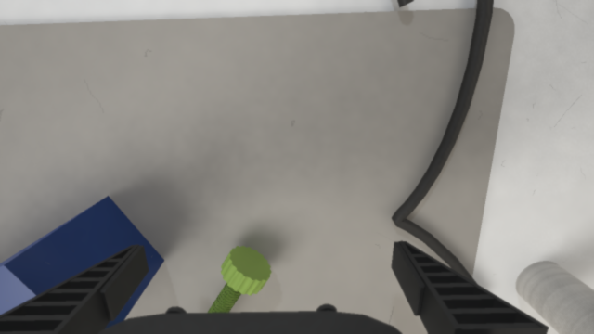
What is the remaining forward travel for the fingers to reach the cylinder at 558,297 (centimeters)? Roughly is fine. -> 2 centimeters.
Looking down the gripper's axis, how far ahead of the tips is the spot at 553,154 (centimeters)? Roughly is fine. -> 4 centimeters.
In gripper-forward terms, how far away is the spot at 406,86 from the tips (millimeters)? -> 40 millimeters.
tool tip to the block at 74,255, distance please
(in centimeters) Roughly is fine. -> 8 centimeters.
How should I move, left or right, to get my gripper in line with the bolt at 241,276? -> Left.
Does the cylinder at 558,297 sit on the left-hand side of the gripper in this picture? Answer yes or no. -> No.
